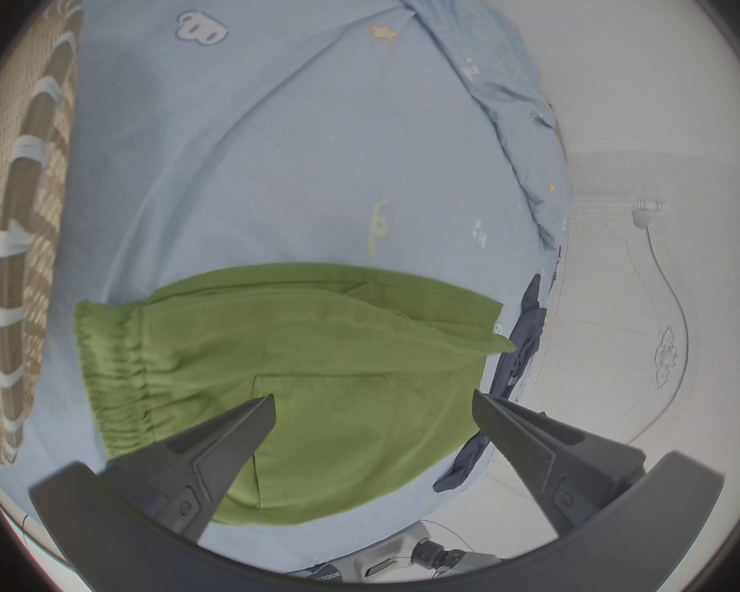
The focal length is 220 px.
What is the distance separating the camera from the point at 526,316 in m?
0.50

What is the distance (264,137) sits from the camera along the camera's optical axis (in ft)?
0.40

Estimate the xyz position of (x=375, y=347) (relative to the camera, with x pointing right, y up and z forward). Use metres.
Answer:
(0.004, -0.041, 0.170)

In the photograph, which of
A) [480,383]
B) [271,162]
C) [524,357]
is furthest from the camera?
[524,357]

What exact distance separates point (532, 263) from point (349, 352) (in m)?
0.61

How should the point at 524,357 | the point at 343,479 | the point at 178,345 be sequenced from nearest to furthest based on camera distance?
the point at 178,345 → the point at 343,479 → the point at 524,357

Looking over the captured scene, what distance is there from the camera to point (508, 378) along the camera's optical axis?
537 mm

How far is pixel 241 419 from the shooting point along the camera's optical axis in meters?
0.06

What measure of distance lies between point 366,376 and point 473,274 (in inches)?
9.02

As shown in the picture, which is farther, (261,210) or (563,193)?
(563,193)

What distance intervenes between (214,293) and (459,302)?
10.98 inches

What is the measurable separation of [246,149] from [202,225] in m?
0.06

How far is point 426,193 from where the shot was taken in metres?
0.22

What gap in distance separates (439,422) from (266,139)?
37.7cm

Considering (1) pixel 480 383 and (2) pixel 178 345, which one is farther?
(1) pixel 480 383

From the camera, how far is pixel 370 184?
0.18 m

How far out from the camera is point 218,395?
119 mm

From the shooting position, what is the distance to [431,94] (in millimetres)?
203

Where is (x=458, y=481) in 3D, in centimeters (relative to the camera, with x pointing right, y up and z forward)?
(21.9, -46.6, 41.4)

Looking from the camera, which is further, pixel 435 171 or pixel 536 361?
pixel 536 361

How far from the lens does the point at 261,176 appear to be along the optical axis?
0.416 feet

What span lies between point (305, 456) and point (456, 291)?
25.3 centimetres

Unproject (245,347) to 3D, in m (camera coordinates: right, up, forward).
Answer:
(-0.081, -0.033, 0.127)
